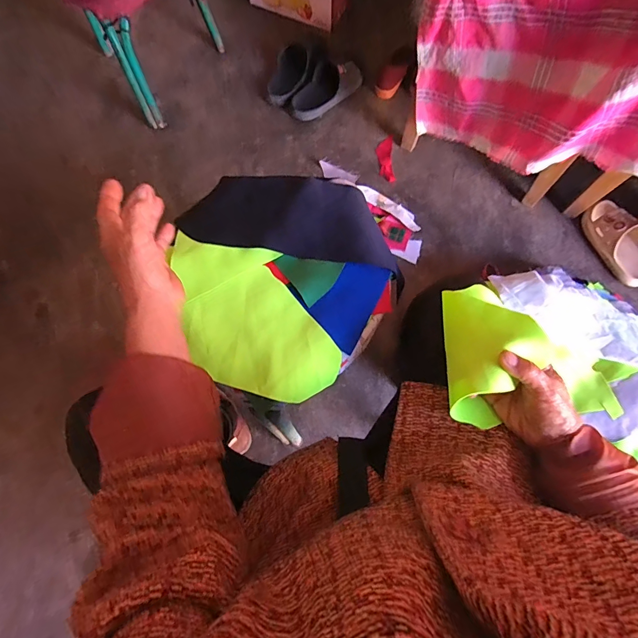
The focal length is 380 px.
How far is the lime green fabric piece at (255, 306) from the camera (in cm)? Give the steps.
Edge pixels: (179, 230), (287, 403)
Real size across the view ≈ 24.6 cm
Size in the image = √((287 − 179)² + (403 − 230)²) = 204 px
Distance from the camera = focal length × real size / size in the image = 380 × 24.6 / 204 = 45.8 cm
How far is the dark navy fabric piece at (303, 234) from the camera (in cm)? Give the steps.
Edge pixels: (176, 219), (403, 281)
Real size across the view ≈ 31.3 cm
Size in the image = √((403 − 176)² + (281 − 219)²) = 235 px
Distance from the camera = focal length × real size / size in the image = 380 × 31.3 / 235 = 50.6 cm
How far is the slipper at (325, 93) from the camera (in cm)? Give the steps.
Edge pixels: (292, 115), (357, 67)
Real size across the view ≈ 22.2 cm
Size in the image = √((357 − 292)² + (115 − 67)²) = 81 px
Distance from the camera = focal length × real size / size in the image = 380 × 22.2 / 81 = 104.1 cm
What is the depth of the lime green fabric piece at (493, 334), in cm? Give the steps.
Edge pixels: (482, 284), (482, 429)
Real size across the view ≈ 15.1 cm
Size in the image = 429 − 284 = 145 px
Distance from the camera = focal length × real size / size in the image = 380 × 15.1 / 145 = 39.6 cm
